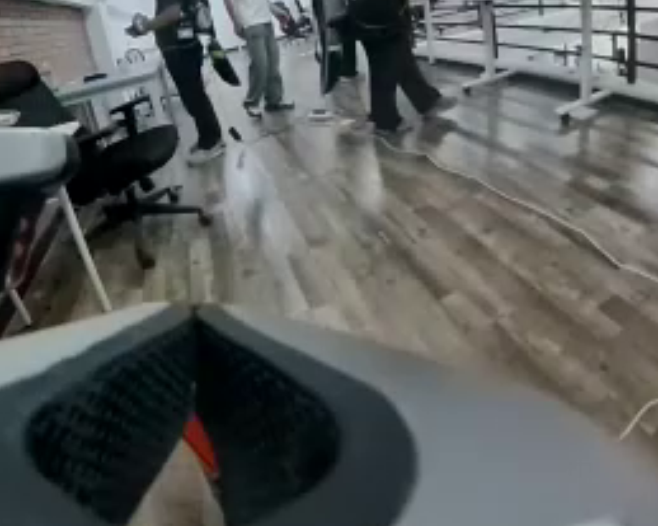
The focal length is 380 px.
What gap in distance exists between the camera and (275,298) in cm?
144.8

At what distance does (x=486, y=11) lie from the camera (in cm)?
274.7

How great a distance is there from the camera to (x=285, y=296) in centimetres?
145.2

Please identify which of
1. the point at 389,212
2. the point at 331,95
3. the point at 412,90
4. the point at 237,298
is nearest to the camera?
the point at 237,298

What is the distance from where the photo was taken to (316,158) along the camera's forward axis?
7.836 ft

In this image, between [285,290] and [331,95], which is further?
[331,95]

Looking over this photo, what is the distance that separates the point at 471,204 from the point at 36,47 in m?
2.751

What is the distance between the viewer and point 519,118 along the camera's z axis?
2461 mm

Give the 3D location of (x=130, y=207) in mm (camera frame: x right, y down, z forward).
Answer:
(-978, -235, 1759)

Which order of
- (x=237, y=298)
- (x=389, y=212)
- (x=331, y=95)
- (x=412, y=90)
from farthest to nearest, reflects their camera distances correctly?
(x=331, y=95), (x=412, y=90), (x=389, y=212), (x=237, y=298)

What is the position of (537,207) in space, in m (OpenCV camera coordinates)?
(0.907, -0.187, 1.704)

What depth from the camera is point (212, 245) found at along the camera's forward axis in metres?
1.735

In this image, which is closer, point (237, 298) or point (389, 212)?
point (237, 298)

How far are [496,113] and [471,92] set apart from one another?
53.7 centimetres

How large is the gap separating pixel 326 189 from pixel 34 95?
63.94 inches

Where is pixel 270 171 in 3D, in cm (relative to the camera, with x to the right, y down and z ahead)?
(-34.1, -54.3, 230.5)

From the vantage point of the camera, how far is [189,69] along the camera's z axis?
224.4cm

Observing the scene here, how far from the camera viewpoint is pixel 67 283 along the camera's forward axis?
1534 mm

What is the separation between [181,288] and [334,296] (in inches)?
23.25

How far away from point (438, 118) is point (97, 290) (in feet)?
7.877

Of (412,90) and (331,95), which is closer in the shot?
(412,90)

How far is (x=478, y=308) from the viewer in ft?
4.351

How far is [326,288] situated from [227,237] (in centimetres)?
58.1
